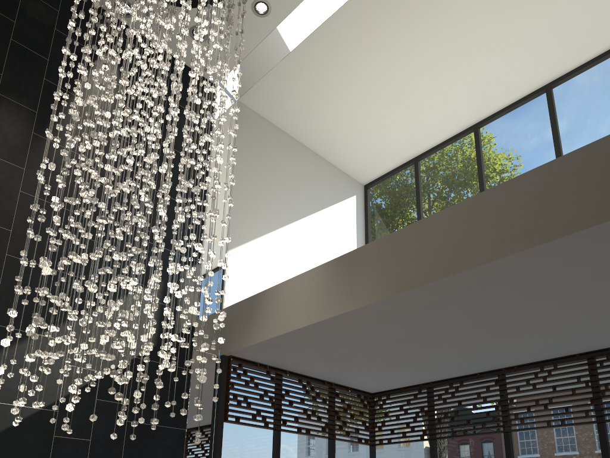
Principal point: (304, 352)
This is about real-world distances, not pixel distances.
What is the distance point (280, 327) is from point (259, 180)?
2.38 meters

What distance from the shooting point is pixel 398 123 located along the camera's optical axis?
6.33 m

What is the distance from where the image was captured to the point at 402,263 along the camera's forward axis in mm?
3621

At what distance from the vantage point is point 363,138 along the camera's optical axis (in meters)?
6.59

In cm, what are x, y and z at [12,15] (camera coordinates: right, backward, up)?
(-245, -430, 282)

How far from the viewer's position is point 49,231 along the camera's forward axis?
3091 mm

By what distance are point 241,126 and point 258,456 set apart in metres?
3.77

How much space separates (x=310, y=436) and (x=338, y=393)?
675 millimetres

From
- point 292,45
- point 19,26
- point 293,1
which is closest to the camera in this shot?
point 19,26

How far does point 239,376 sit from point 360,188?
12.6 ft

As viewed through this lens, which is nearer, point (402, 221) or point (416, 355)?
point (416, 355)

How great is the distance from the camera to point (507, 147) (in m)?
5.94

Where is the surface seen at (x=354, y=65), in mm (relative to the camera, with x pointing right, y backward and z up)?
(529, -5526, 3087)

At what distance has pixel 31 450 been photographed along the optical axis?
372cm

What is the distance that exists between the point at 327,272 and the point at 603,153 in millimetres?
2043

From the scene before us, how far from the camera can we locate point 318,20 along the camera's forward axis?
16.5ft

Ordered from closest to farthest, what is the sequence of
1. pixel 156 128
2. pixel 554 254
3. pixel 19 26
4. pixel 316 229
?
1. pixel 554 254
2. pixel 156 128
3. pixel 19 26
4. pixel 316 229

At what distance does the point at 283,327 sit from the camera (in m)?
4.44

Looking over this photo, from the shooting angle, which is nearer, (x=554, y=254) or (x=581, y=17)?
(x=554, y=254)

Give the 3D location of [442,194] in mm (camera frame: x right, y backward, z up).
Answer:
(1736, -6465, 1992)

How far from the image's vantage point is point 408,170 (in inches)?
275

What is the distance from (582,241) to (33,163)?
4.08 metres

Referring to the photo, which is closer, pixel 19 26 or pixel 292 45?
pixel 19 26
